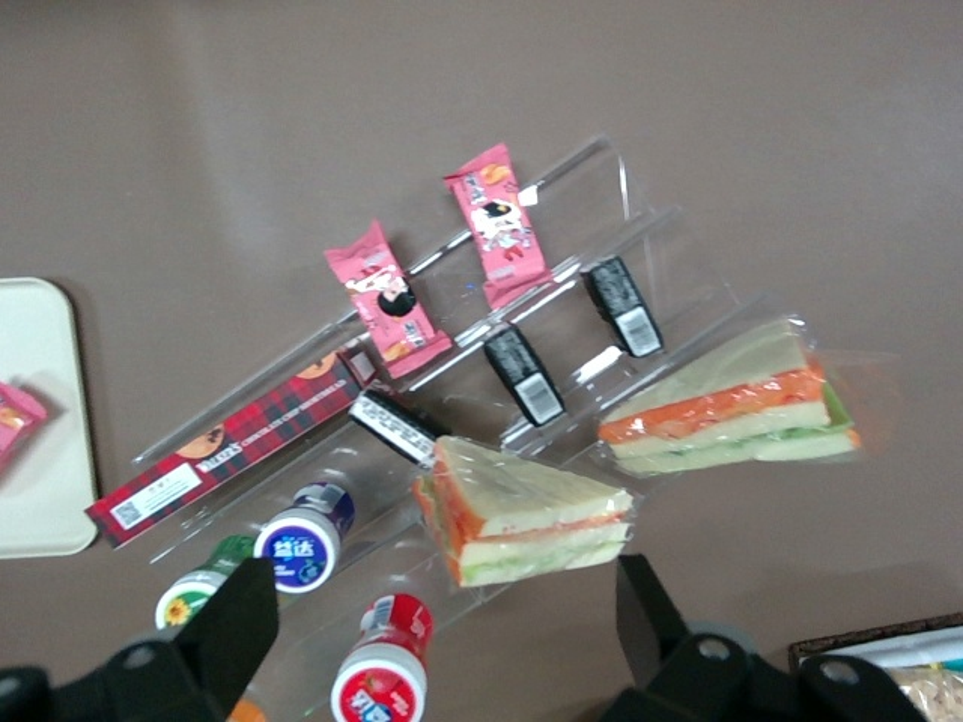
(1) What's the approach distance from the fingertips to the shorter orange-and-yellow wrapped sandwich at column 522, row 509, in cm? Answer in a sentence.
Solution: Along where the gripper points, the separation between its tips and the shorter orange-and-yellow wrapped sandwich at column 522, row 509 is 16.7 cm.
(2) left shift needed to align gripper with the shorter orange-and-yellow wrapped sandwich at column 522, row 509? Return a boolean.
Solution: false
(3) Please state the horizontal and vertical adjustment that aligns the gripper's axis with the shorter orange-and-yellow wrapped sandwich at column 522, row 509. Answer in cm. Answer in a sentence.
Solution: In gripper coordinates, pointing the fingers straight at the shorter orange-and-yellow wrapped sandwich at column 522, row 509 calls for a shift of 2.8 cm right and 5.2 cm down.
